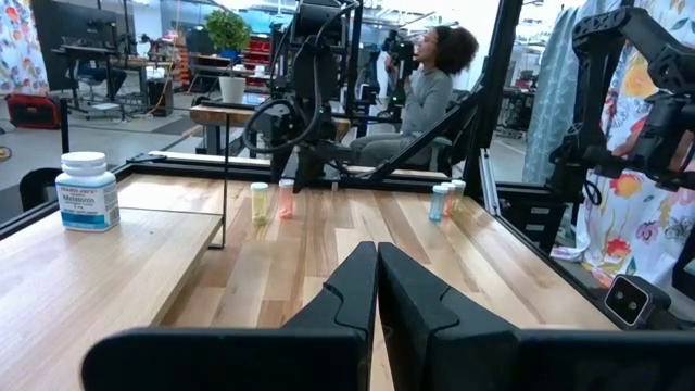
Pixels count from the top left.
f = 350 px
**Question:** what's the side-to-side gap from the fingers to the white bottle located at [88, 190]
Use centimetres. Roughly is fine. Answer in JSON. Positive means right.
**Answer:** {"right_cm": -30}

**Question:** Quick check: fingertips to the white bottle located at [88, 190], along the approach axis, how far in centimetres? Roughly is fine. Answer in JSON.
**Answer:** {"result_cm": 26}

